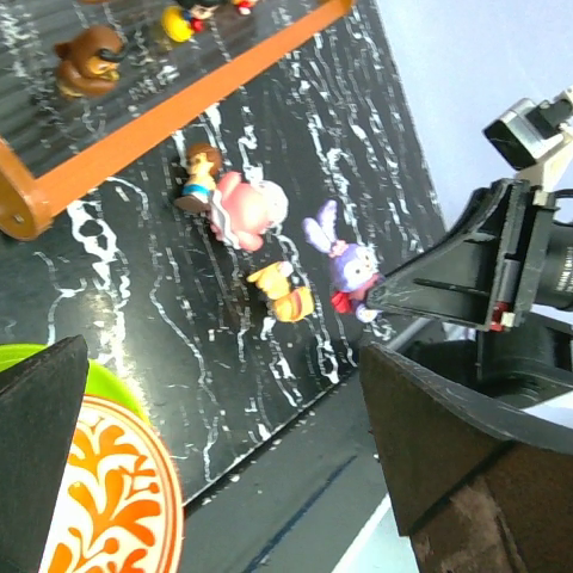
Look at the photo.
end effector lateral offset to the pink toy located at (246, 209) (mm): 12 right
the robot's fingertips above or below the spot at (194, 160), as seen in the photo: below
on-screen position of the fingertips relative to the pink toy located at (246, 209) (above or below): below
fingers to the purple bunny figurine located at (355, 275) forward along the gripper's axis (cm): 14
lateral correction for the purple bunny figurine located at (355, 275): right
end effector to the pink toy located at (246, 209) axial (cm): 18
